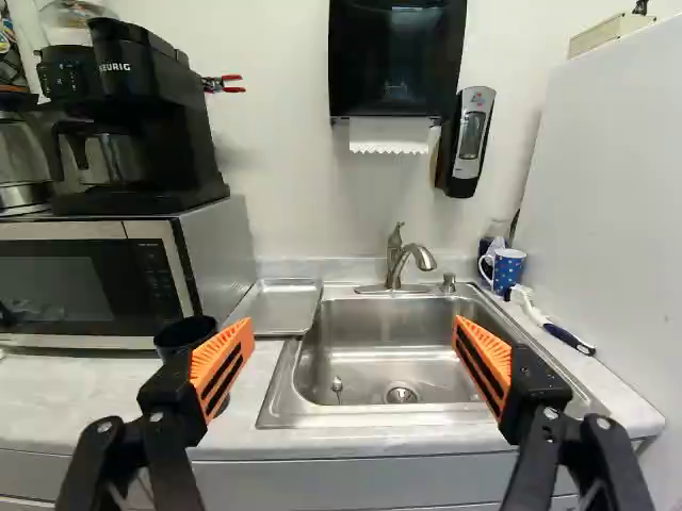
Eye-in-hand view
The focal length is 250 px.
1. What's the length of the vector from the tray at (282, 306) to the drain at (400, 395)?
17.4 inches
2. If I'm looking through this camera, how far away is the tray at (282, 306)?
31.3 inches
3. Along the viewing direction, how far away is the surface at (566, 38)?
27.5 inches
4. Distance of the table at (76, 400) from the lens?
18.7 inches
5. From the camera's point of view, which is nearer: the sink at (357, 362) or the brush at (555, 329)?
The brush
